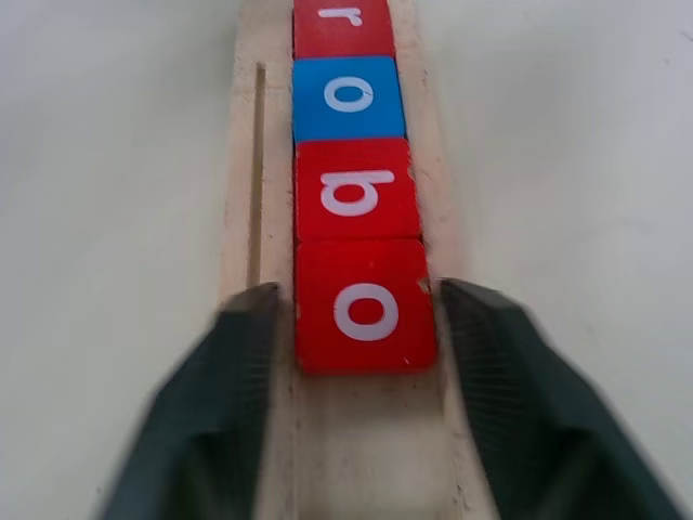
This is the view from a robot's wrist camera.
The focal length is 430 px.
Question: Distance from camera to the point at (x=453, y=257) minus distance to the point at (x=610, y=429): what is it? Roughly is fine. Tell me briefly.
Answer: 42 millimeters behind.

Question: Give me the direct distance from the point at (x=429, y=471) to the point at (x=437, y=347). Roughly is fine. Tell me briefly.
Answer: About 28 millimeters apart.

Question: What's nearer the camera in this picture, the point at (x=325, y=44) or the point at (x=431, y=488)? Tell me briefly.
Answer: the point at (x=431, y=488)

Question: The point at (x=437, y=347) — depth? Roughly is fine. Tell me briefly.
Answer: 101 millimeters, roughly.

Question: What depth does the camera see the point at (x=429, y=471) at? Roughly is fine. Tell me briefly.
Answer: Depth: 96 millimeters.

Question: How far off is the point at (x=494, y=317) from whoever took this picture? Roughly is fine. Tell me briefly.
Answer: Close to 79 millimeters.

